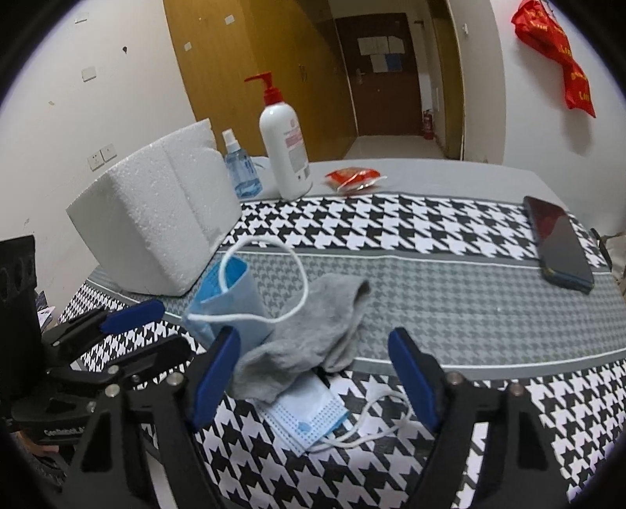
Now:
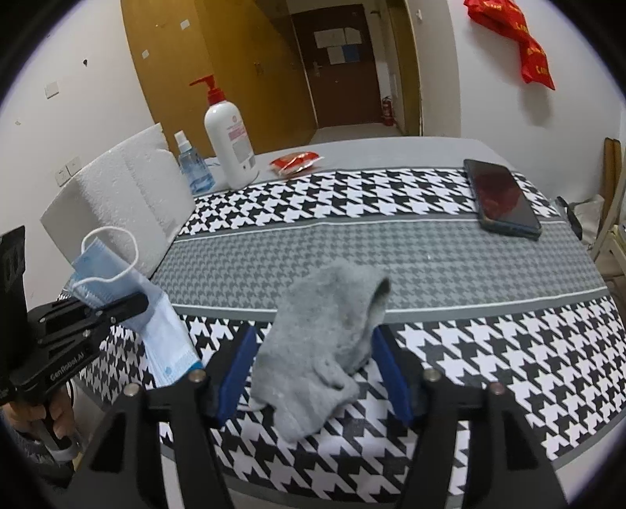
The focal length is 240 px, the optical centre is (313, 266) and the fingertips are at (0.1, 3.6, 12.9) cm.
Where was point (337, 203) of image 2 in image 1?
[405, 233]
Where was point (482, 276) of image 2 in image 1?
[543, 332]
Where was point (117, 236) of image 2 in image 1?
[154, 243]
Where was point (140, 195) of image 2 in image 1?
[183, 198]
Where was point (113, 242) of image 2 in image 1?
[149, 249]
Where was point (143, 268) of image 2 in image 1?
[182, 280]
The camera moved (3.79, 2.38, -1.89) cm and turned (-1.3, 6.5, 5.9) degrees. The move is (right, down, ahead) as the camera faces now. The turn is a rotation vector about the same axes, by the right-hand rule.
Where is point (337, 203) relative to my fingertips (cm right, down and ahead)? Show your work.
Match in image 1: (405, 233)
Lens distortion: too large to triangulate
Depth ≈ 27.0 cm
Right of the camera ≈ 2.8 cm
Down from the camera ≈ -7.3 cm
Offset = (right, down, depth) - fingertips = (2.8, -7.3, 27.0) - (0.1, 3.6, 12.9) = (2.7, -10.9, 14.1) cm
Between the fingers? no
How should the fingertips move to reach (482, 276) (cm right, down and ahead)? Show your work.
Match in image 1: (543, 332)
Lens distortion: too large to triangulate
Depth ≈ 15.9 cm
Right of the camera ≈ 13.7 cm
Down from the camera ≈ 0.8 cm
Offset = (right, down, depth) - fingertips = (13.7, 0.8, 15.9) - (0.1, 3.6, 12.9) = (13.6, -2.8, 3.0) cm
Between the fingers? no
